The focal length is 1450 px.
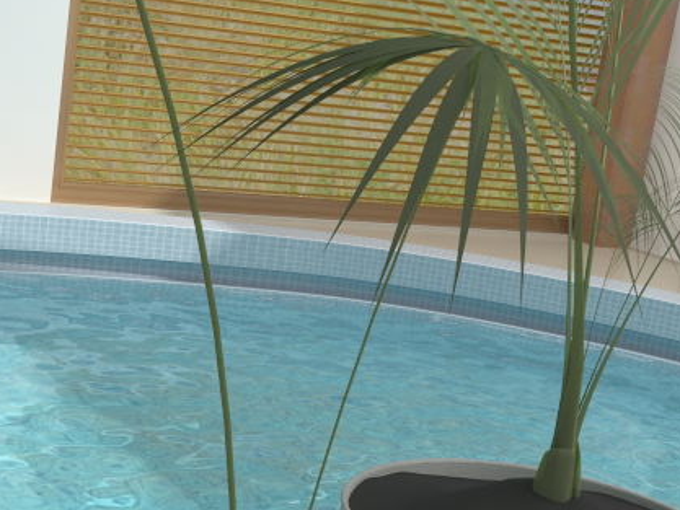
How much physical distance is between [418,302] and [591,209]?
2414 millimetres

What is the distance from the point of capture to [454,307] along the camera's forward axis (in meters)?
8.70

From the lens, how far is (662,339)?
833 cm

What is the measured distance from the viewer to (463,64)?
124 cm

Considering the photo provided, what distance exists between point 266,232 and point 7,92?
1750 mm

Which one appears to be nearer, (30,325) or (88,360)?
(88,360)

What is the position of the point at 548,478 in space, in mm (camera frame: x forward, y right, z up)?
(2292, 330, -354)

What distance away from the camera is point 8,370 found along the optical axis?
6.06 metres

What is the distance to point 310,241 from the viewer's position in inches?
336

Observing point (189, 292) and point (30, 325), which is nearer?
point (30, 325)

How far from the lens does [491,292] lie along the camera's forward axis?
855 centimetres

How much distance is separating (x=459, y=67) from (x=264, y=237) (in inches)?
286

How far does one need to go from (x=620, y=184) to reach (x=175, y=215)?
3.33 metres

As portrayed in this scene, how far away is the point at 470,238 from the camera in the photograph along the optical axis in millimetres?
10077

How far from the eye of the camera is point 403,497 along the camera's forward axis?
7.92 ft

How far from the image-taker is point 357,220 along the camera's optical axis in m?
10.1

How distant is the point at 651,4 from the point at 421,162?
0.85 metres

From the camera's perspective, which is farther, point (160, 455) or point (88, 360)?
point (88, 360)

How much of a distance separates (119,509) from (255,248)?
12.9 feet

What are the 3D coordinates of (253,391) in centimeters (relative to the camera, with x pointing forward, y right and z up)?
(631, -38, -60)

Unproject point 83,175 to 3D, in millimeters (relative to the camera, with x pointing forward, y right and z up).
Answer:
(16883, -2994, 932)

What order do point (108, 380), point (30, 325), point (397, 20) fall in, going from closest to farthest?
point (108, 380)
point (30, 325)
point (397, 20)

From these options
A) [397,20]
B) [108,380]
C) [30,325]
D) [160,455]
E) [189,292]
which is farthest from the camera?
[397,20]
